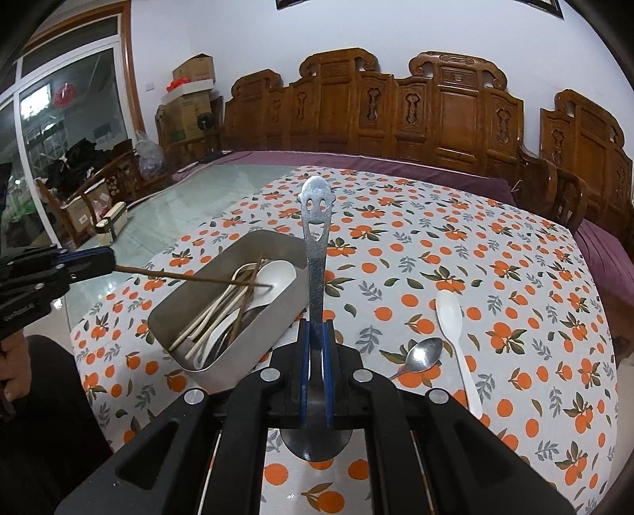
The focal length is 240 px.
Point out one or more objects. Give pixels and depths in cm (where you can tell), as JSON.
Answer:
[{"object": "smiley-face handle", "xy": [315, 237]}, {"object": "brown chopstick", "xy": [190, 278]}, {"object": "small steel spoon", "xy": [423, 353], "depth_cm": 21.0}, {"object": "small cream box", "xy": [112, 218], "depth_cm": 52.9}, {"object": "white plastic spoon", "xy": [451, 316], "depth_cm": 24.3}, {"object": "steel tray", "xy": [270, 316], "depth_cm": 23.4}]

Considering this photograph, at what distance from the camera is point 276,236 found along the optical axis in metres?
0.34

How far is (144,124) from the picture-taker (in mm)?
1524

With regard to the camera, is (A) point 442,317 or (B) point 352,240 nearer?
(A) point 442,317

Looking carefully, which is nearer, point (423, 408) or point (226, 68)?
point (423, 408)

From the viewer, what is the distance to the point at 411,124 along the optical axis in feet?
3.38

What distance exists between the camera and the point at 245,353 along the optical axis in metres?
0.21

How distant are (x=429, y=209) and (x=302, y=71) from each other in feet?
4.58

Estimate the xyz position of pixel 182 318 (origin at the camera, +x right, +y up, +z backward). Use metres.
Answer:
(-0.169, -0.064, -0.271)

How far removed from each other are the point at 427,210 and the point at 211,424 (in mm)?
503

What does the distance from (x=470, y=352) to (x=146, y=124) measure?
101.20 inches

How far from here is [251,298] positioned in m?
0.29

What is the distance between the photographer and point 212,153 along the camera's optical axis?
1732 millimetres

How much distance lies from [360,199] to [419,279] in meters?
0.27

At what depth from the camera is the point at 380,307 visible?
28.2 cm

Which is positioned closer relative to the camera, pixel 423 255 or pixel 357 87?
pixel 423 255

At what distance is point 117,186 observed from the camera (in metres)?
0.93

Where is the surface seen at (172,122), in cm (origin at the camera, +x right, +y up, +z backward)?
(-119.8, 121.9, -152.1)
